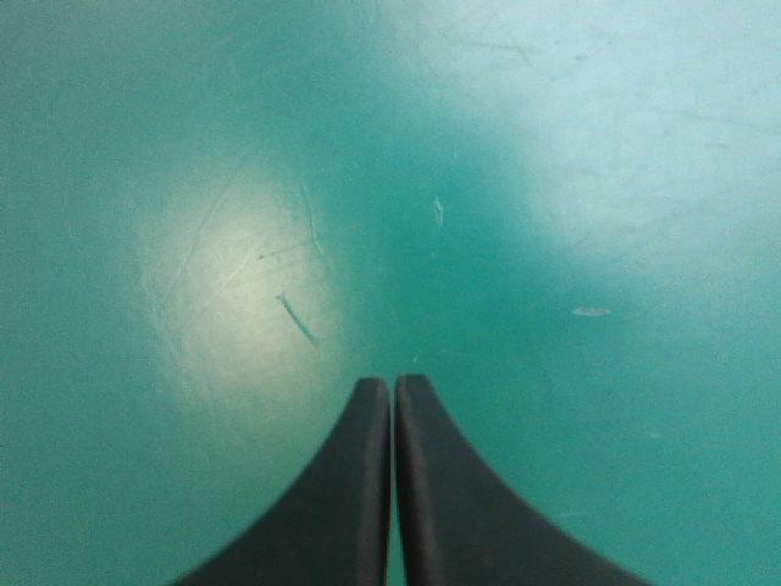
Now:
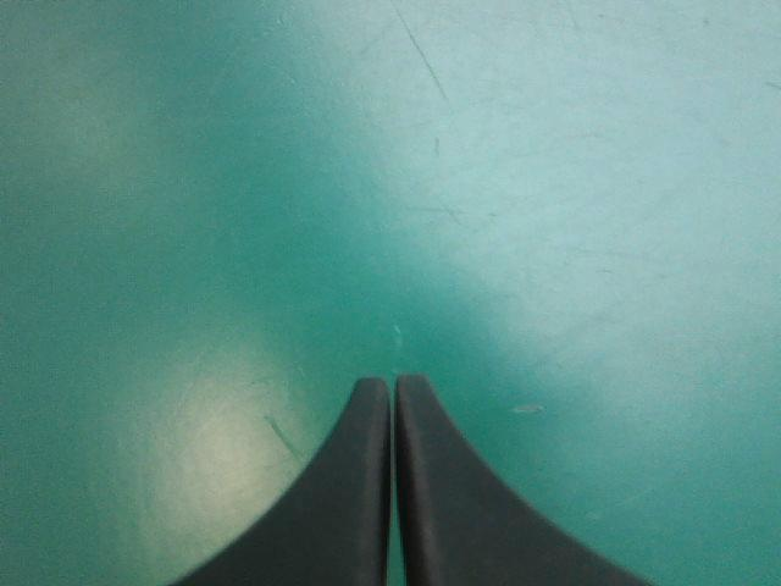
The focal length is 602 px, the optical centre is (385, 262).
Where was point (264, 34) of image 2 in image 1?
out of view
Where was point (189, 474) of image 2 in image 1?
[192, 350]
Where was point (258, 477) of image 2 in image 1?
[268, 360]
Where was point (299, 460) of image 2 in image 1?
[316, 348]
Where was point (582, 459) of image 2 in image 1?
[649, 371]
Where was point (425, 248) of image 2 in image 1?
[483, 101]
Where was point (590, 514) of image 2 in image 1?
[648, 430]
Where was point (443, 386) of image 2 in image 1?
[490, 276]
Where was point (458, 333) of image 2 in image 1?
[514, 214]
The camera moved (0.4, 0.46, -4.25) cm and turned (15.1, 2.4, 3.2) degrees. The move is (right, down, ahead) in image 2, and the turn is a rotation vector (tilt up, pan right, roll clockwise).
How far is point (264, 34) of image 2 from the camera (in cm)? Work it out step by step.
In image 1: out of view, so can't triangulate
Estimated depth ≈ 22.7 cm
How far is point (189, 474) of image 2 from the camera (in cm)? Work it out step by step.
In image 1: (192, 350)
Lens distortion: small
Corrected for the turn = (192, 350) rotated by (-15.1, -2.4, -3.2) degrees = (157, 538)
Parallax in y = 538 − 474 = 64 px
Pixels from centre = 538 − 262 = 276 px
Depth = (focal length × move down − pixels from centre × move ahead) ÷ parallax = (602 × 0.46 − 276 × (-4.25)) ÷ 64 = (276.92 − (-1173)) ÷ 64 = 1449.92 ÷ 64 = 22.7 cm
